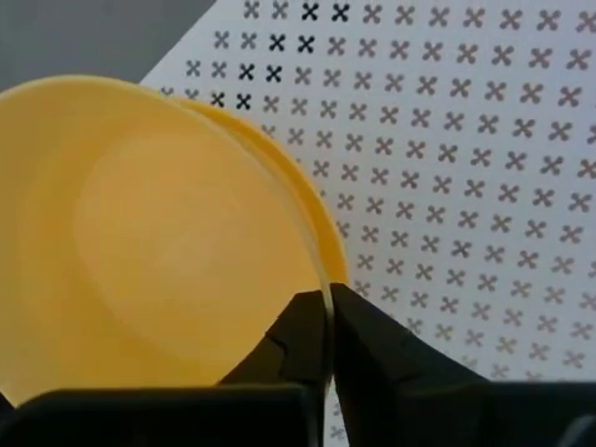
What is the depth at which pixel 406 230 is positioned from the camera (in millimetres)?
155

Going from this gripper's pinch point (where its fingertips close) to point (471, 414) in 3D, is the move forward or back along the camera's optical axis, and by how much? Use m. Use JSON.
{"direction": "back", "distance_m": 0.071}

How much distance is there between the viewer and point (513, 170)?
0.463 ft

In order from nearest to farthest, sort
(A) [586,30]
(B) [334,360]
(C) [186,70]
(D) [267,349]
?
(D) [267,349] → (B) [334,360] → (A) [586,30] → (C) [186,70]

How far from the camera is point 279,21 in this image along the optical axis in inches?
5.92

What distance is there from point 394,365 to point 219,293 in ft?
0.305

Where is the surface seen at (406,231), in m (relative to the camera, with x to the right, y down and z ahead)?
(0.041, 0.003, 0.155)

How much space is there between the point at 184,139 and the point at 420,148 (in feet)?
0.273

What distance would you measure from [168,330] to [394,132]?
0.371 feet

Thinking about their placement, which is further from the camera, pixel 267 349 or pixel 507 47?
pixel 507 47

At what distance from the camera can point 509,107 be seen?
13.7 cm

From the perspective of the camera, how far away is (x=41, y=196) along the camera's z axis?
135mm

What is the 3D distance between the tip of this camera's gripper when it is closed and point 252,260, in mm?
37

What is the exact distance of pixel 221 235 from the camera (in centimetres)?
13.9

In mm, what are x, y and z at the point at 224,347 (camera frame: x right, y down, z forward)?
(-28, 46, 148)

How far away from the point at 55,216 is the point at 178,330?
0.201ft

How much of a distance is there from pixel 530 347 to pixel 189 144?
5.63 inches

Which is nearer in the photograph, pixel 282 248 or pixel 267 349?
pixel 267 349

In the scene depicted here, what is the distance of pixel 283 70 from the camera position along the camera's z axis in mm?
154

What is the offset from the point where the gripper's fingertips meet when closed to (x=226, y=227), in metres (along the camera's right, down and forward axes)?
(-0.031, -0.019, 0.028)

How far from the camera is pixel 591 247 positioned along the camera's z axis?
14.0 centimetres

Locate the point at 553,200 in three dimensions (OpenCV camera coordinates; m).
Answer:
(0.087, -0.008, 0.140)

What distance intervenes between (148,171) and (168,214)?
0.63 inches

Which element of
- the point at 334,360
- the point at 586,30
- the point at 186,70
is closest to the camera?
the point at 334,360

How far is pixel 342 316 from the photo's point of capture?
3.36 inches

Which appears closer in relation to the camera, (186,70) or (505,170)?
(505,170)

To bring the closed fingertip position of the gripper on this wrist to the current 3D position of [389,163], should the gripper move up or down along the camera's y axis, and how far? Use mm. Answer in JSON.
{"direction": "up", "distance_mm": 43}
